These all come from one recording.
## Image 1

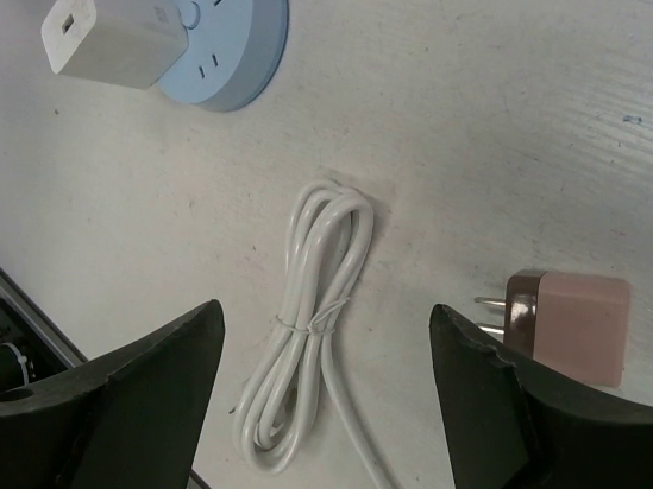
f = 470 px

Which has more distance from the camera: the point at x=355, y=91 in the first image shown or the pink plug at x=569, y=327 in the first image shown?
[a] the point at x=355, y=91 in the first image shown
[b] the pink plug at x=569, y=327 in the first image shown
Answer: a
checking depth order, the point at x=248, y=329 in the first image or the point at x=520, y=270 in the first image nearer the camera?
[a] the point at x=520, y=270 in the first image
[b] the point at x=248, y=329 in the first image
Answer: a
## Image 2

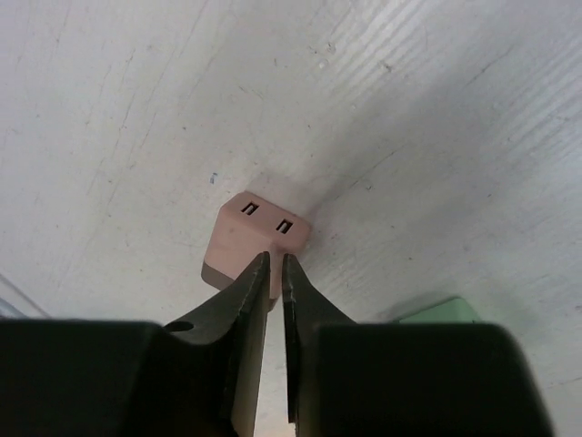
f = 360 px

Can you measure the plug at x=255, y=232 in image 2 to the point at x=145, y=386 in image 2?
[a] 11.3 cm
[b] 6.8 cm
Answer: a
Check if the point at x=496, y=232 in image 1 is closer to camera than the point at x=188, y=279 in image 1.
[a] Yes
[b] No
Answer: a
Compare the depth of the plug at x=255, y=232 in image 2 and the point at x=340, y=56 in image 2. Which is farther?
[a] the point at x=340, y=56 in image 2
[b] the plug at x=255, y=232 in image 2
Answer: b
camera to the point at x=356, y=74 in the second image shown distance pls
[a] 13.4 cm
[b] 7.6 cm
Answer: a
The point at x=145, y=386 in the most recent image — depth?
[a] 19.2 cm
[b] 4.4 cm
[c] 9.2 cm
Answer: b
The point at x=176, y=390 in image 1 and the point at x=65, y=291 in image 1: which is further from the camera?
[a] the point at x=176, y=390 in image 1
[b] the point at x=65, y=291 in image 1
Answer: b
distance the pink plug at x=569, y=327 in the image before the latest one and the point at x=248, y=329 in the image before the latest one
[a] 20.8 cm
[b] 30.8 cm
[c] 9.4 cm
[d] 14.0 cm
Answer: a
